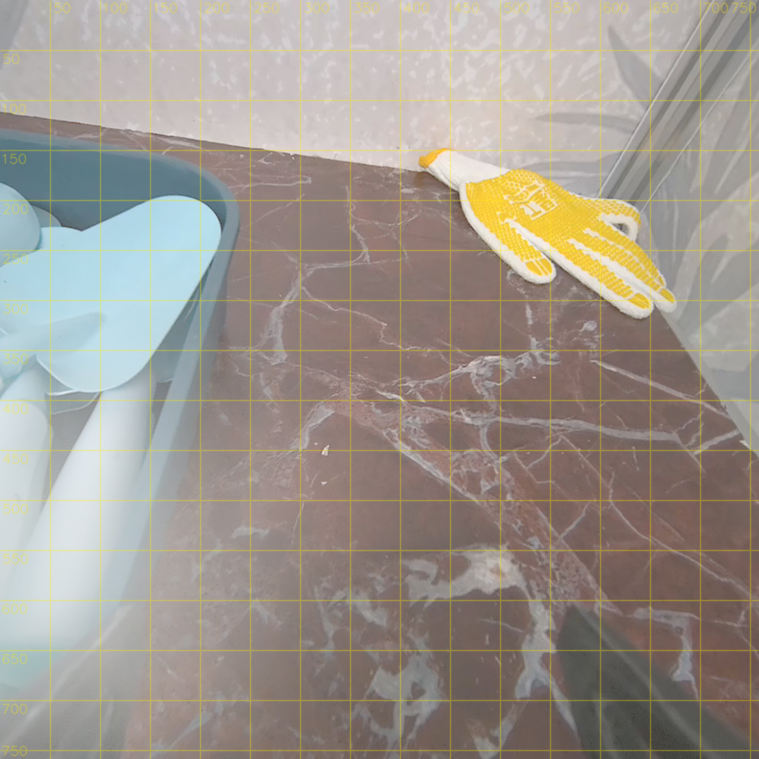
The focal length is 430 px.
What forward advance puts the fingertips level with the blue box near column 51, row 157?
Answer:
176mm
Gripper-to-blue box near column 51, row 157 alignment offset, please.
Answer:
left: 154mm, up: 86mm
